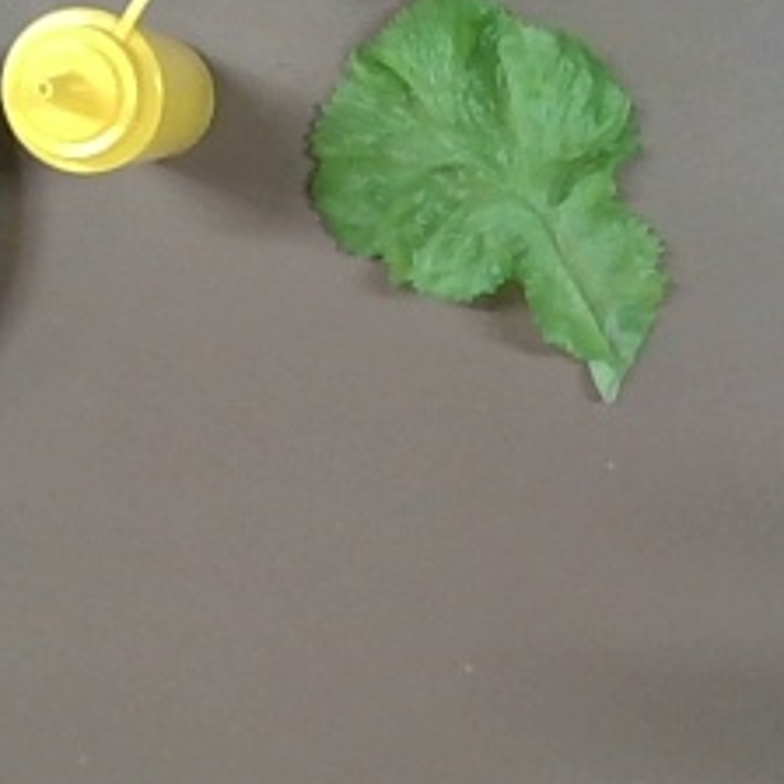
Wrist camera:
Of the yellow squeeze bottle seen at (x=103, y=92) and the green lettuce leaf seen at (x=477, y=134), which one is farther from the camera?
I'd go with the green lettuce leaf.
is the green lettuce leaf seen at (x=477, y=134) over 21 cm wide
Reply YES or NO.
NO
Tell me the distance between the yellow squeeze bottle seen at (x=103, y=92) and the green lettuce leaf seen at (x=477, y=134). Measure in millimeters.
They're about 178 mm apart.
